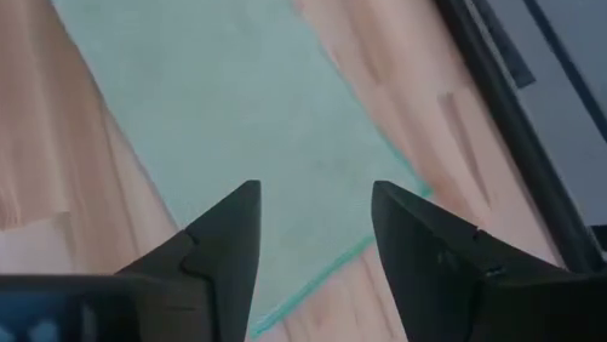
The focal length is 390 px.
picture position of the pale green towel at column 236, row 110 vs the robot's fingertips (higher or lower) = higher
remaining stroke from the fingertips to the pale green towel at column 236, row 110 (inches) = 7.7
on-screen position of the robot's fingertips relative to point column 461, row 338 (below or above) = above
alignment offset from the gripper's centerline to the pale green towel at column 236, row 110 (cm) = 4.6 to the left / 3.9 down
